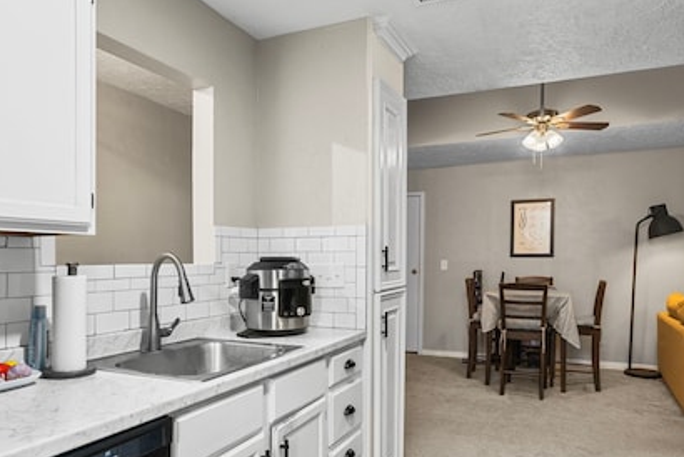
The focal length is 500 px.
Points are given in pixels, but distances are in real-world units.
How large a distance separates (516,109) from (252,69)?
9.65 ft

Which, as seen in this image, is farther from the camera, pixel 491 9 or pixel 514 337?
pixel 514 337

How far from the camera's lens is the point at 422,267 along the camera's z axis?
619 cm

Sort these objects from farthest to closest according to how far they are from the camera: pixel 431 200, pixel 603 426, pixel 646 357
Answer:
1. pixel 431 200
2. pixel 646 357
3. pixel 603 426

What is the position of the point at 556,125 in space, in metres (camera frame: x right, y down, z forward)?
(1.74, -0.82, 4.15)

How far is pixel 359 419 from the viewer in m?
2.38

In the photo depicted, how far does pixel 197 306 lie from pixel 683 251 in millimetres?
5054

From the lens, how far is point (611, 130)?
455 cm

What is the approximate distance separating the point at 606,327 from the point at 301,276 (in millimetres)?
4450

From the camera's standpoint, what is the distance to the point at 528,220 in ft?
18.8

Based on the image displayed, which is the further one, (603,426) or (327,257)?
(603,426)

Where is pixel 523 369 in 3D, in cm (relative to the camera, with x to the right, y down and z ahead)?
(185, 145, 507)

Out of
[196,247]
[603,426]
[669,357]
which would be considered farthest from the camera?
[669,357]

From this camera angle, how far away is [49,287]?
5.39ft

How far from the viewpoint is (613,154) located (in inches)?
214

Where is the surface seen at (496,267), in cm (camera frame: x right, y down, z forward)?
(180, 47, 585)

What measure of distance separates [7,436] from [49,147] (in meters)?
0.76

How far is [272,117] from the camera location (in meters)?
2.72

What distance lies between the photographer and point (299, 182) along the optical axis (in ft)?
8.64

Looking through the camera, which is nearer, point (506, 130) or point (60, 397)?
point (60, 397)

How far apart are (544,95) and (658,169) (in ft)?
5.40

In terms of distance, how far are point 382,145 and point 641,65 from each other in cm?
184

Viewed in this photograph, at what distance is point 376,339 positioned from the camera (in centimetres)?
251
